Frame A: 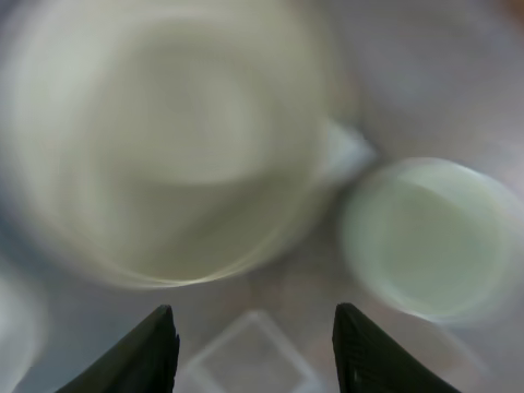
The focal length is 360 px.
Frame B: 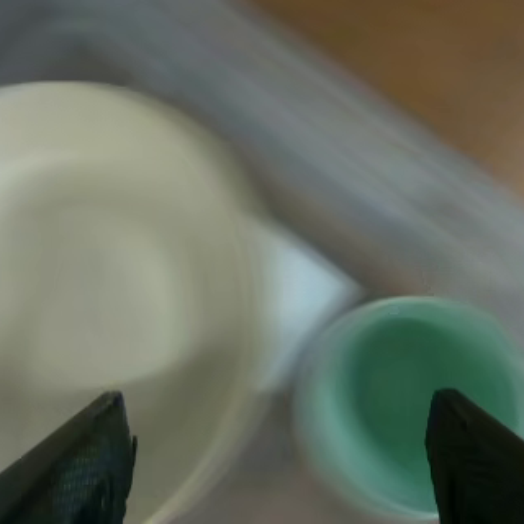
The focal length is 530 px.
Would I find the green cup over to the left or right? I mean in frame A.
right
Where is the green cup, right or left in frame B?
right
